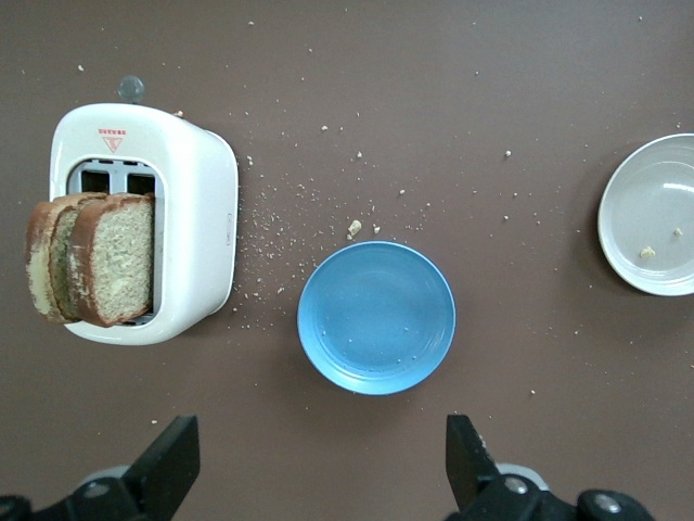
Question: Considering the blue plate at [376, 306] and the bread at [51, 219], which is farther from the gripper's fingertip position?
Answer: the blue plate

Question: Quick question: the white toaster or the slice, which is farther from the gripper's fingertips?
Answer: the white toaster

